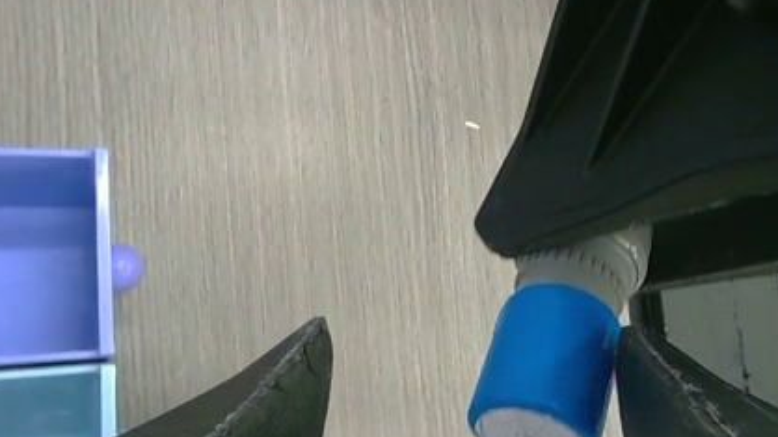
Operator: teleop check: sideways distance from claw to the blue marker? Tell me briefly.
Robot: Approximately 12 millimetres to the right.
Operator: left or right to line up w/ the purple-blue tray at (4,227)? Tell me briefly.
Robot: Left, no doubt.
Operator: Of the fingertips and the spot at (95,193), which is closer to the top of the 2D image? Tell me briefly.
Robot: The spot at (95,193) is closer to the top edge than the fingertips.
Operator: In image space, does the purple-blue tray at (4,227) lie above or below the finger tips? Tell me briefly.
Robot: In the image, the purple-blue tray at (4,227) is above the finger tips.
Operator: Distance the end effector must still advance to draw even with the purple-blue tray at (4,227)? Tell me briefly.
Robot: That'd be 120 millimetres.
